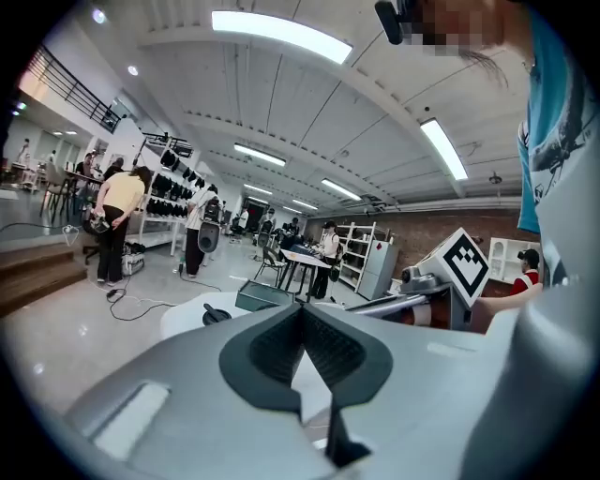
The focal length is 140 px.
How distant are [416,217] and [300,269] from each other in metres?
3.224

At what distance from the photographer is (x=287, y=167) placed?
3.541 m

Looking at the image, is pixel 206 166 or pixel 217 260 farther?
pixel 206 166

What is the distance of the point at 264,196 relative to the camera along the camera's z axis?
449.0 centimetres

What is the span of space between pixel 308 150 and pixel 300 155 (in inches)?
7.95

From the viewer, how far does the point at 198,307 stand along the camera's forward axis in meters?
0.423

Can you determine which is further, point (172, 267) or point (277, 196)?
point (277, 196)

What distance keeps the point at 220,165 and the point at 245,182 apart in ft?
3.309

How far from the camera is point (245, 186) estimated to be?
14.095 ft

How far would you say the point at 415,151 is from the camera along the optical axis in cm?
167.2

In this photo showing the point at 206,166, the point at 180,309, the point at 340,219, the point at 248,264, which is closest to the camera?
the point at 180,309

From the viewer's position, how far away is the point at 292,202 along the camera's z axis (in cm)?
471.2

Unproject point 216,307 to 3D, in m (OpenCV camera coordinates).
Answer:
(-0.332, 0.277, 0.467)

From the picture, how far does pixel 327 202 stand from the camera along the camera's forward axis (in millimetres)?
4917

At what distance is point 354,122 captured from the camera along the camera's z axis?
164.3cm

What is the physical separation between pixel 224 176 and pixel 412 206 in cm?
549.8

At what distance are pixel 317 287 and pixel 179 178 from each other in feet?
10.999

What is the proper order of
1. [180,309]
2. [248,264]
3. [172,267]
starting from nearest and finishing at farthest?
1. [180,309]
2. [172,267]
3. [248,264]

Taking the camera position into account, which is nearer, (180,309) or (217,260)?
(180,309)

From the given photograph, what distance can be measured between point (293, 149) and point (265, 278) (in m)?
2.676

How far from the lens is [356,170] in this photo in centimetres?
290.9

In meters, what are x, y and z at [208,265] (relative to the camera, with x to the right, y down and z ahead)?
(-1.685, 0.545, 2.270)

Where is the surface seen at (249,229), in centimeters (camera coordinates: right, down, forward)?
(-164.0, -20.9, 432.6)
